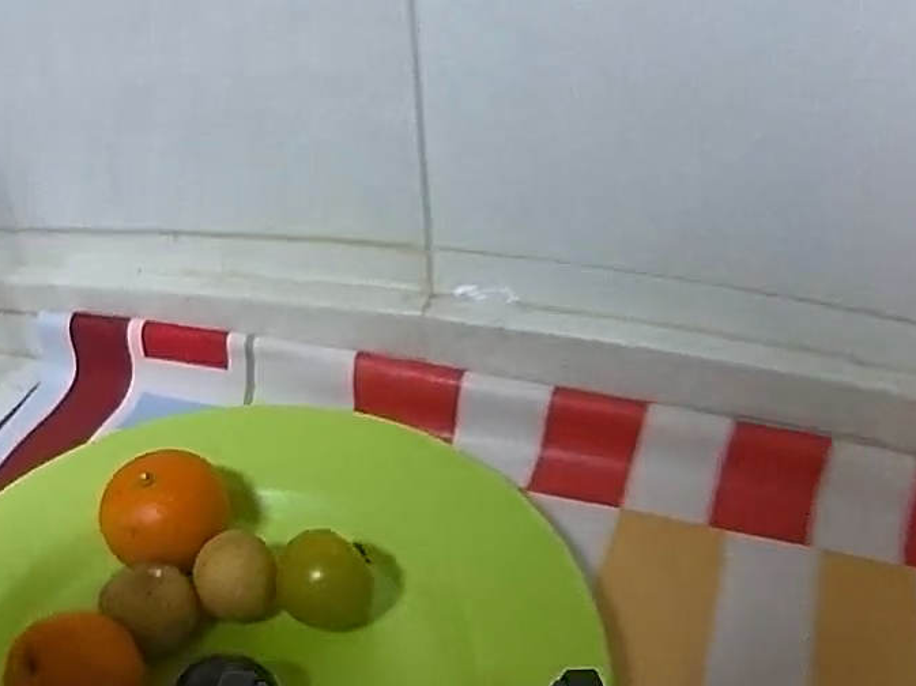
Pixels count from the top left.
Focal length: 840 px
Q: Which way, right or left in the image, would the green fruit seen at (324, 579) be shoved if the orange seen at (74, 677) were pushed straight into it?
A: Right.
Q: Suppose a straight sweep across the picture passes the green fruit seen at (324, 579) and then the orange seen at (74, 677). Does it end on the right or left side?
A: Left.
